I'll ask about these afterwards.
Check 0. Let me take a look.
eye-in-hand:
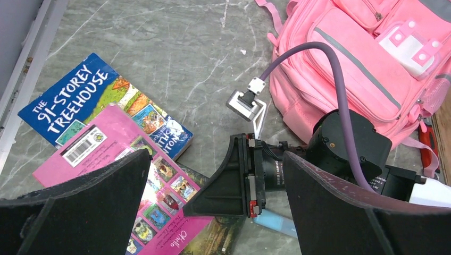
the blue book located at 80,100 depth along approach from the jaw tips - 15.2 cm.
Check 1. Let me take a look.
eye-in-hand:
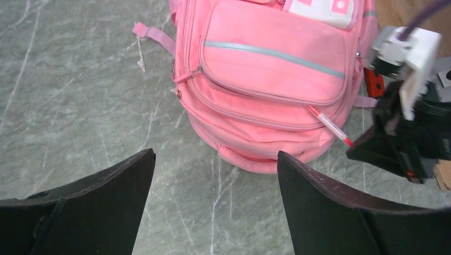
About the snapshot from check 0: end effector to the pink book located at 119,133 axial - 10.0 cm.
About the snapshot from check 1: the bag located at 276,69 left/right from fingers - Right by 7.7 cm.
